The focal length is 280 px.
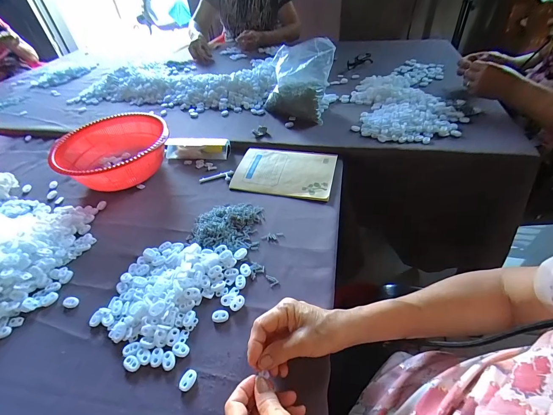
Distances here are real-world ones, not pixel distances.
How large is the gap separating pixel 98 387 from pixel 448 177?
29.75 inches

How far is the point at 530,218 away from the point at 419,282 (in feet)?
1.252

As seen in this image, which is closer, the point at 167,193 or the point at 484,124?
the point at 167,193

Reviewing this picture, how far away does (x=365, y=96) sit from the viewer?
0.822 m

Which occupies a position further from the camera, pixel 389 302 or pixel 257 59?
pixel 257 59

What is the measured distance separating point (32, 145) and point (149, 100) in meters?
0.361

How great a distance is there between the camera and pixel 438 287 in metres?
0.352

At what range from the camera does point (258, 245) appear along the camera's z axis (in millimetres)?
481

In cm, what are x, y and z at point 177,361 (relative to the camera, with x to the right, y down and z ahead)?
(-12.4, 19.3, 35.4)

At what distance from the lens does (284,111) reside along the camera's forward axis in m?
0.763

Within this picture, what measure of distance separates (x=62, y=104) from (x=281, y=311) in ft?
3.750

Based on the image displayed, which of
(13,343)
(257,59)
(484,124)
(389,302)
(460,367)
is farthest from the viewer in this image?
(257,59)

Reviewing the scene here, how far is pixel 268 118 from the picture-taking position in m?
0.789

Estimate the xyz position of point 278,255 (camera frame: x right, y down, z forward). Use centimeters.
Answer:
(0.4, 7.9, 46.3)

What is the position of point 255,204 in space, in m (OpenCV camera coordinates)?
(-0.041, -0.006, 0.558)

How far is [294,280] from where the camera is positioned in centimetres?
42.6

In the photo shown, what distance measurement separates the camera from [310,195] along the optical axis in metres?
0.558

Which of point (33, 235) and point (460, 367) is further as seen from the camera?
point (33, 235)

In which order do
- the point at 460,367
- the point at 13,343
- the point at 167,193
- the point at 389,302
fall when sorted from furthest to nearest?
1. the point at 167,193
2. the point at 13,343
3. the point at 389,302
4. the point at 460,367

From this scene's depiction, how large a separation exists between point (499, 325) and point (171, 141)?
0.697 metres

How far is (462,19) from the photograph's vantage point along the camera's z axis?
6.630ft

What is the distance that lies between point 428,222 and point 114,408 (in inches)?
30.87

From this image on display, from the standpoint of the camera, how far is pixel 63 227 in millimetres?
527
